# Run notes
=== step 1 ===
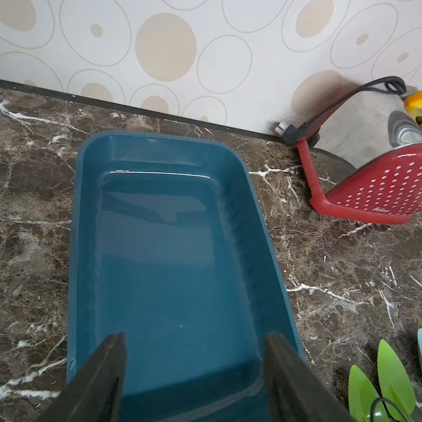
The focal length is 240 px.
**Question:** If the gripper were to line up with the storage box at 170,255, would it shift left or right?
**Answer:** I'd say left.

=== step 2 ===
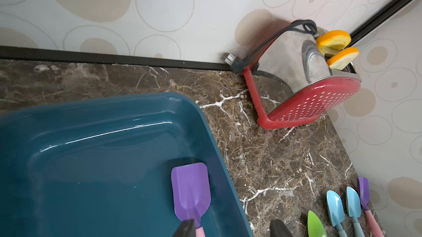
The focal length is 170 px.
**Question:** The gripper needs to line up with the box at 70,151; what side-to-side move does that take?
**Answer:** Estimate: 229 millimeters left.

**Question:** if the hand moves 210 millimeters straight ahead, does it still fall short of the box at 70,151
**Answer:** Nope

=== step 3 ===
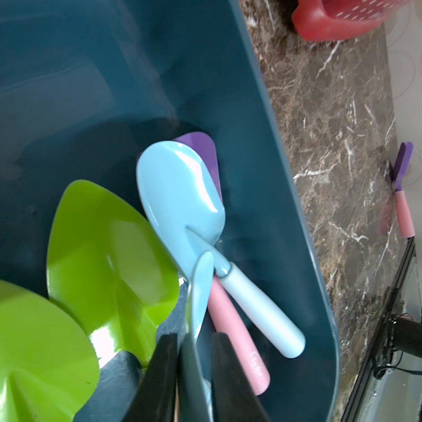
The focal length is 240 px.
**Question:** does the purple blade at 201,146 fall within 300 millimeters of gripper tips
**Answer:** Yep

